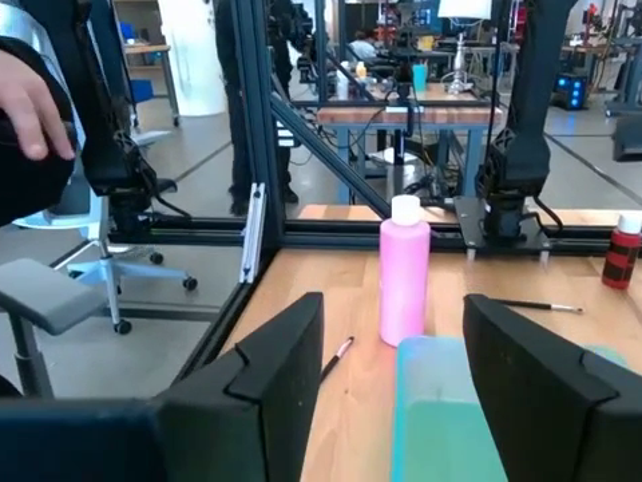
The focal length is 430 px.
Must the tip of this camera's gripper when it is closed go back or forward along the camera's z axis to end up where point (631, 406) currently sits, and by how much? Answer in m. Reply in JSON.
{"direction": "back", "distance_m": 0.054}

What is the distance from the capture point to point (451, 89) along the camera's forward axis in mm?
2163

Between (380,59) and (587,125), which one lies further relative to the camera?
(587,125)

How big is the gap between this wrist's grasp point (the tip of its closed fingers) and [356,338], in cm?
39.1

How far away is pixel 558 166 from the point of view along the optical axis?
3.618 meters

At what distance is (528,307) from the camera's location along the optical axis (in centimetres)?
51.4

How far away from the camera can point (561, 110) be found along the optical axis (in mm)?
5627

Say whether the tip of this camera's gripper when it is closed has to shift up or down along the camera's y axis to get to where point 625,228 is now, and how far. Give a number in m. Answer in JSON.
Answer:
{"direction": "up", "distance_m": 0.033}

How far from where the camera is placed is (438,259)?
2.096 feet

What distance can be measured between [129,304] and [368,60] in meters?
1.752

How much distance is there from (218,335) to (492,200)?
0.422m

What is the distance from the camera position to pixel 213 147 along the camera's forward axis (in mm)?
4596

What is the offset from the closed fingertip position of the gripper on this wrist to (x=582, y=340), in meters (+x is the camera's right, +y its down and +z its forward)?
(0.268, 0.092, 0.345)

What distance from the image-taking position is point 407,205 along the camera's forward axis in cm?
41.2

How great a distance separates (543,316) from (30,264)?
0.936 meters

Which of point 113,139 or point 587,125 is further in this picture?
point 587,125

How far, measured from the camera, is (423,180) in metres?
2.795

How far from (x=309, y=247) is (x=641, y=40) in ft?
21.343

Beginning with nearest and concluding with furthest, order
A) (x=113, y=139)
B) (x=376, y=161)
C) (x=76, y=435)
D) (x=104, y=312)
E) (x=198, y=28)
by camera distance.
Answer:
(x=76, y=435) → (x=113, y=139) → (x=104, y=312) → (x=376, y=161) → (x=198, y=28)

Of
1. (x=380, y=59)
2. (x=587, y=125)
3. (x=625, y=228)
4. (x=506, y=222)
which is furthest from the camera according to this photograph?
(x=587, y=125)

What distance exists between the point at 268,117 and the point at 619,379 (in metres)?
0.600

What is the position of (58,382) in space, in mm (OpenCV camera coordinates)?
(-975, 527, 1706)

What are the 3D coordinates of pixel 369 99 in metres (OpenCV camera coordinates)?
(0.222, -0.630, 1.920)

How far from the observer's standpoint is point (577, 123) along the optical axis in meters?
4.920

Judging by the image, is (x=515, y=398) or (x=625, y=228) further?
(x=625, y=228)

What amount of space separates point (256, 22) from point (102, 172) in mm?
352

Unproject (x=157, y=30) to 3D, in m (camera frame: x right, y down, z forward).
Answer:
(-1.983, -2.573, 5.434)
